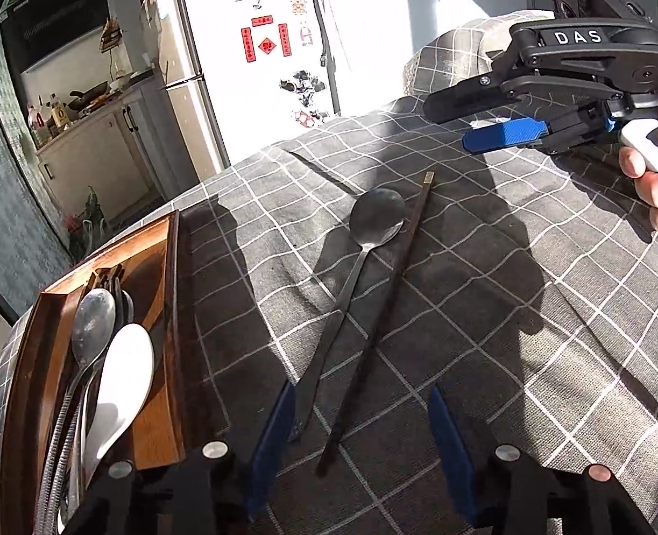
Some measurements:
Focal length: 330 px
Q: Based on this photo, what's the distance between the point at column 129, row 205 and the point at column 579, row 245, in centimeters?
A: About 215.1cm
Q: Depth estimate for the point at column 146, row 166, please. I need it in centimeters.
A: About 170.2cm
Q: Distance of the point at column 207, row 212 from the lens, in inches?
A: About 11.5in
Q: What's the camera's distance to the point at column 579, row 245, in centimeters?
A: About 17.9cm
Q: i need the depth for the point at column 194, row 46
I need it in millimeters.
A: About 594mm
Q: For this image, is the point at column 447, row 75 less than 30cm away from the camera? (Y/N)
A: N
